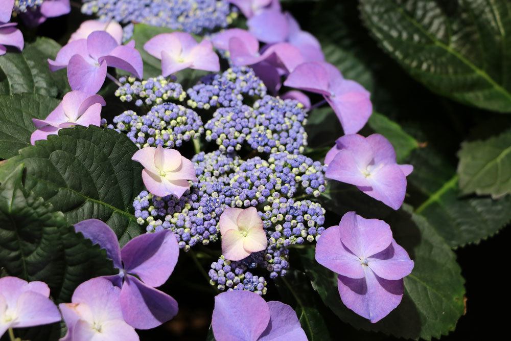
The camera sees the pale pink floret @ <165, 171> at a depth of three hundred two millimetres.
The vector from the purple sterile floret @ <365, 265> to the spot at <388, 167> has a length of forty-eight millimetres.
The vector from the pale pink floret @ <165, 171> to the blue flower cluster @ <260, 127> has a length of fifty-four millimetres.
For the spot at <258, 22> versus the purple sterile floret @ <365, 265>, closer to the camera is the purple sterile floret @ <365, 265>.
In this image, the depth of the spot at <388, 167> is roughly three hundred thirty-one millimetres.
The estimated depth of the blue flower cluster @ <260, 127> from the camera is three hundred thirty-six millimetres.
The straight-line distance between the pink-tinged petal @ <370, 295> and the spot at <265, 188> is sixty millimetres.
